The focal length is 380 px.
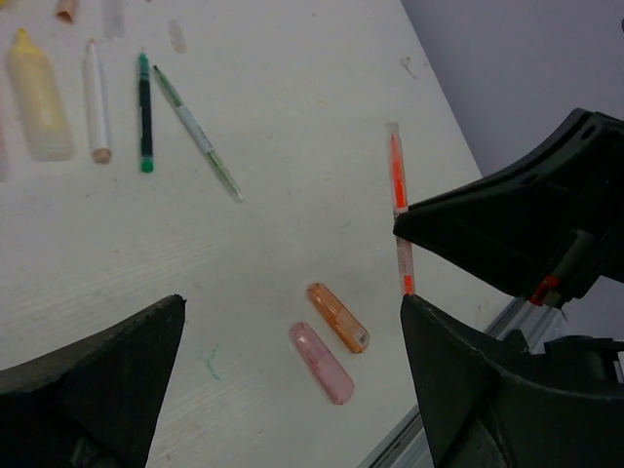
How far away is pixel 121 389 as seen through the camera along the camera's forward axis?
9.7cm

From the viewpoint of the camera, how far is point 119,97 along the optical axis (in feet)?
1.04

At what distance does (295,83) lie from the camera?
463 mm

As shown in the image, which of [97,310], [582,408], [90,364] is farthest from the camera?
[97,310]

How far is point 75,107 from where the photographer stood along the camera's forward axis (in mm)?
292

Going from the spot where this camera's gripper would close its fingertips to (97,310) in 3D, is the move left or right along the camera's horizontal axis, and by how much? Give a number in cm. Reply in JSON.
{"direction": "left", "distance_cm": 14.4}

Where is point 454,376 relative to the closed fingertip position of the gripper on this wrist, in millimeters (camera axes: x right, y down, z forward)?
(42, 11, -54)

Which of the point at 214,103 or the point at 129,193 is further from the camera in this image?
the point at 214,103

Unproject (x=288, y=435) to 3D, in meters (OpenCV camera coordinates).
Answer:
(-0.025, 0.167, 0.317)

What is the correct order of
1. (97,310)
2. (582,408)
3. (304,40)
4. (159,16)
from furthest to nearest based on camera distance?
(304,40) > (159,16) > (97,310) > (582,408)

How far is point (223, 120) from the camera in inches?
14.84

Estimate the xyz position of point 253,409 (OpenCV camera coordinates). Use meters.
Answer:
(-0.052, 0.140, 0.306)

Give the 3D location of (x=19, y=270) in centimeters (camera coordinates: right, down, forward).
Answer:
(-19.1, 2.2, 24.0)

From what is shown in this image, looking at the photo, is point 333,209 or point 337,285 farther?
point 333,209

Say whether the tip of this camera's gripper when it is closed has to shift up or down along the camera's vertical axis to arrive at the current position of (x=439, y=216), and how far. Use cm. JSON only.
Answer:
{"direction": "up", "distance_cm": 3.6}

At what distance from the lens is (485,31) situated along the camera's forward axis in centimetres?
69.6

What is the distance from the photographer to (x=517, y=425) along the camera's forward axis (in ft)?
0.22

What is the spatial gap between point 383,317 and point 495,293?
0.900 ft

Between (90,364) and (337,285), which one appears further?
(337,285)

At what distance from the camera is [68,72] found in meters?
0.30

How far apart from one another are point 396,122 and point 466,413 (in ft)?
1.79

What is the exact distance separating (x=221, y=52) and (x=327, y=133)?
5.86 inches

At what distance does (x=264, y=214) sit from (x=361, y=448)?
242 mm

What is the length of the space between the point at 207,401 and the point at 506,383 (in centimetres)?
26.5

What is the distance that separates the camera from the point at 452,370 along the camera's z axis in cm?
9.6

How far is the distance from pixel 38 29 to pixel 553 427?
395mm

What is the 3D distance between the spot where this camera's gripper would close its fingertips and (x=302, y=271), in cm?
23.3
